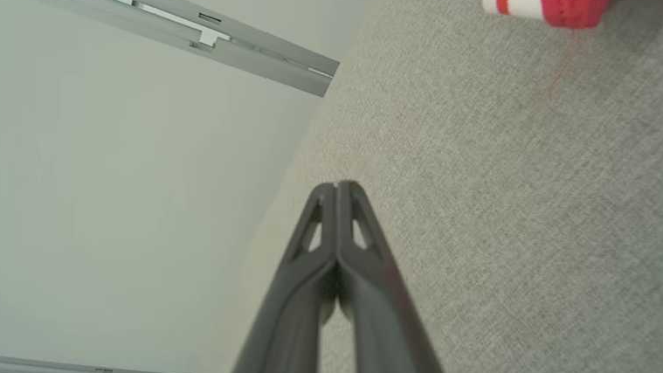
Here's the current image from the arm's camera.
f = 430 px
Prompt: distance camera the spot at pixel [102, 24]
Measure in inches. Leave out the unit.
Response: 21.9

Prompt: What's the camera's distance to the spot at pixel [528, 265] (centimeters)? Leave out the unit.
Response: 16.4

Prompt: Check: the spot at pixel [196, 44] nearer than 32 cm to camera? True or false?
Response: false

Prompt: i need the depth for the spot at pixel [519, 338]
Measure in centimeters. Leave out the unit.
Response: 16.2

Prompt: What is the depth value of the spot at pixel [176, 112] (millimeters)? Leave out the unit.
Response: 648

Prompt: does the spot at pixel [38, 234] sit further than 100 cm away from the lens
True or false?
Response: false

